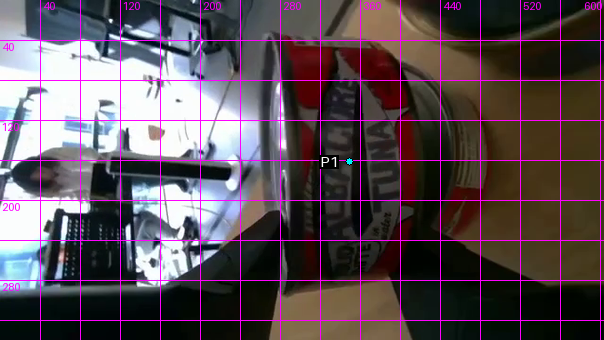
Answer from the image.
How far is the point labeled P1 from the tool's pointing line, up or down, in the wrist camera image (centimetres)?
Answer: up: 3.2 cm
